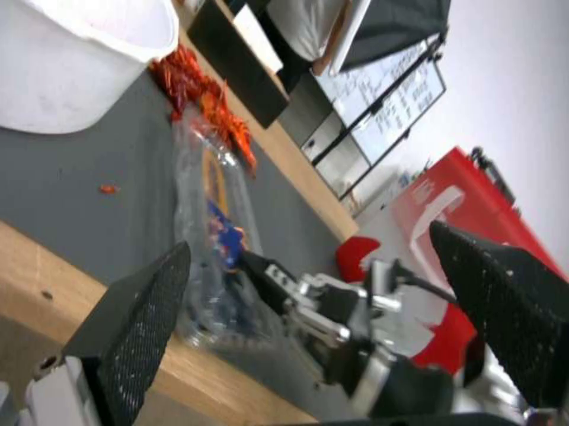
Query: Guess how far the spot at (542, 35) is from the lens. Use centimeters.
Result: 246.3
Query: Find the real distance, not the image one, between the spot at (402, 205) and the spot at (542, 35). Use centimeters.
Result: 298.7
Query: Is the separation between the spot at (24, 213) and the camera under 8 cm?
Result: Nope
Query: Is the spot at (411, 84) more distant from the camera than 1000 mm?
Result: Yep
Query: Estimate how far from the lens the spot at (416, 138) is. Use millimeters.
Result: 2856
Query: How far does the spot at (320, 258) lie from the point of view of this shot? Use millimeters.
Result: 564
